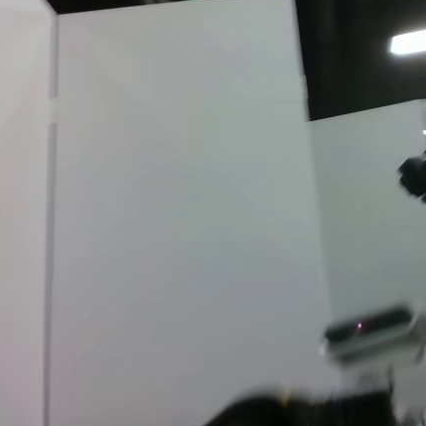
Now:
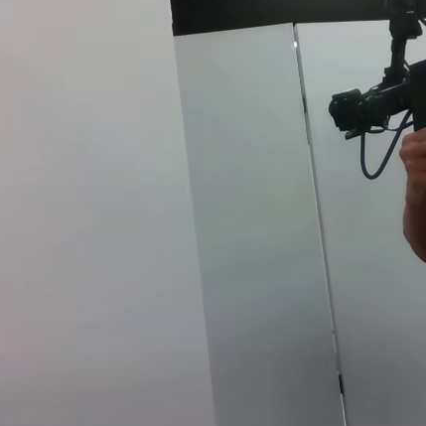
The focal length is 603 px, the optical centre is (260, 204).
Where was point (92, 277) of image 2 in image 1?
[238, 326]
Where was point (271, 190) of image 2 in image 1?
[410, 259]
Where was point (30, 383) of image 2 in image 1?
out of view
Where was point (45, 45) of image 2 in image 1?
[197, 125]
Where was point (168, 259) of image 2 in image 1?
[307, 310]
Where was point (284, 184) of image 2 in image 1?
[423, 253]
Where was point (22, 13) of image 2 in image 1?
[179, 101]
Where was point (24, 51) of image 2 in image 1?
[180, 131]
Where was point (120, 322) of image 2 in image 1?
[264, 369]
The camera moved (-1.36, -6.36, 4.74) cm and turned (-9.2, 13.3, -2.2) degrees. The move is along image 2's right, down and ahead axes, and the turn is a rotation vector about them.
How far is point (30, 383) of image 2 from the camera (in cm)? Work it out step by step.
Match in image 1: out of view, so can't triangulate
Depth ~ 75.7 cm
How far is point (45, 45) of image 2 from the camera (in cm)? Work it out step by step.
Match in image 1: (197, 125)
Lens distortion: small
With the camera's turn undone = (197, 125) rotated by (9.2, -13.3, 2.2) degrees = (49, 10)
Parallax in y = 10 - 45 = -35 px
Pixels from centre = 10 - 204 = -194 px
Depth = (focal length * move down - pixels from centre * move ahead) / parallax = (603 * (-6.36) - (-194) * 4.74) / (-35) = (-3835.08 - (-919.56)) / (-35) = -2915.52 / (-35) = 83.3 cm
